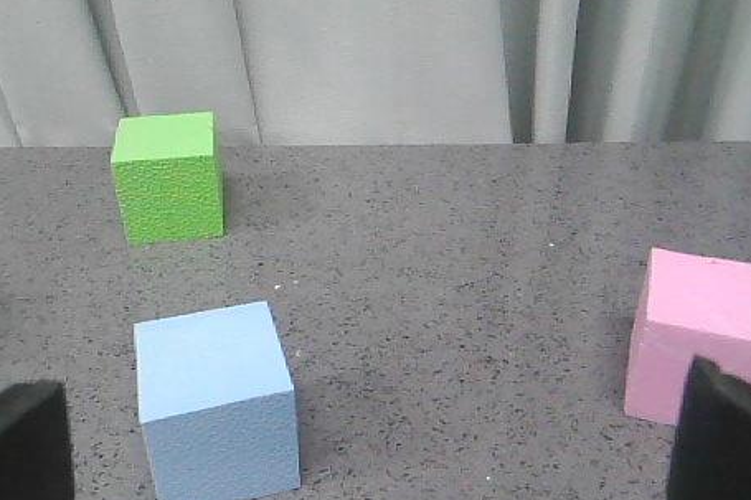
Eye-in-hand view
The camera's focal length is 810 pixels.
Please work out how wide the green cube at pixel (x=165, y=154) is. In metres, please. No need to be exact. The green cube at pixel (x=165, y=154) is approximately 0.06 m in width.
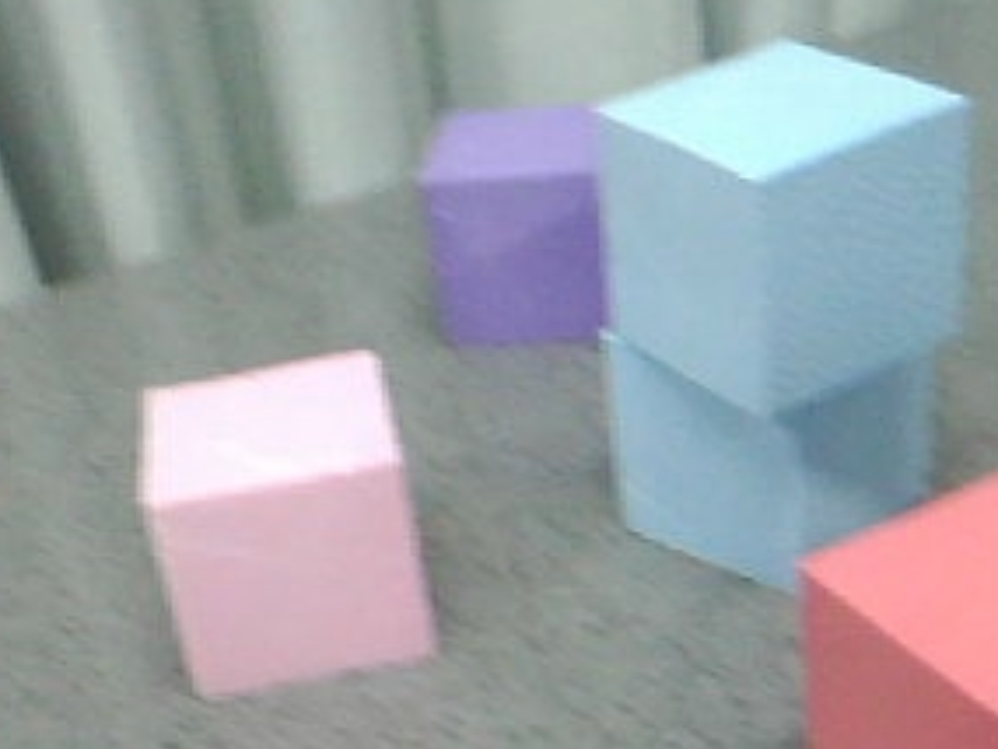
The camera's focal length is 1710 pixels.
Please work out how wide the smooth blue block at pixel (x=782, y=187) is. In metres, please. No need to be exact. The smooth blue block at pixel (x=782, y=187) is approximately 0.08 m in width.
